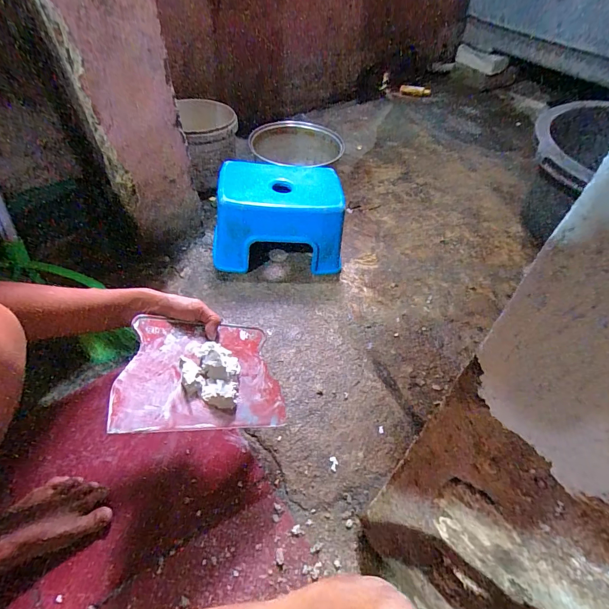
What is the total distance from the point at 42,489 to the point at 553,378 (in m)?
0.615

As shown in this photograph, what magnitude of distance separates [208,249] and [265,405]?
0.469 m

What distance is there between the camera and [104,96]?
0.564 m

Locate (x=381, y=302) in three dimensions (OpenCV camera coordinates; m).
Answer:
(0.163, -0.005, 0.769)

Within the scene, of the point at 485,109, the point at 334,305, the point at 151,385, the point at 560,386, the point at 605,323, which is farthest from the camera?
the point at 485,109

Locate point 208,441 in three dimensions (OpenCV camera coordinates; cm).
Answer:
(-14.7, 21.0, 55.7)

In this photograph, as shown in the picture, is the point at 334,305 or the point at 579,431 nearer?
the point at 579,431

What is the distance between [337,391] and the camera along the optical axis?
616mm

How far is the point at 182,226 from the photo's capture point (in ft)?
2.618

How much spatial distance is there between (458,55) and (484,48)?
0.301 feet

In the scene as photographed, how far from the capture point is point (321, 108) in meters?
1.458

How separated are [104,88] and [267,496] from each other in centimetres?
65.7

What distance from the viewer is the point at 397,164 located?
1147 millimetres

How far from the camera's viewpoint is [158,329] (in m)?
0.456

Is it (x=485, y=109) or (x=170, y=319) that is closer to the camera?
(x=170, y=319)

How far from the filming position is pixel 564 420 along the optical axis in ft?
0.403

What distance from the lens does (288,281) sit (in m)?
0.783

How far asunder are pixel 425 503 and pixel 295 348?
1.370 feet

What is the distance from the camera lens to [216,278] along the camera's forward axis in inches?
30.38

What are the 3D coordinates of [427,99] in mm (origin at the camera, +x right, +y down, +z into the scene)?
(516, -855, 1518)

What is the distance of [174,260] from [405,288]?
0.508m

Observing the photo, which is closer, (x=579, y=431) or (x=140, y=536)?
(x=579, y=431)

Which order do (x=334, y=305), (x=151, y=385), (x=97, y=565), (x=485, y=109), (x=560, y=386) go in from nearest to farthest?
1. (x=560, y=386)
2. (x=151, y=385)
3. (x=97, y=565)
4. (x=334, y=305)
5. (x=485, y=109)
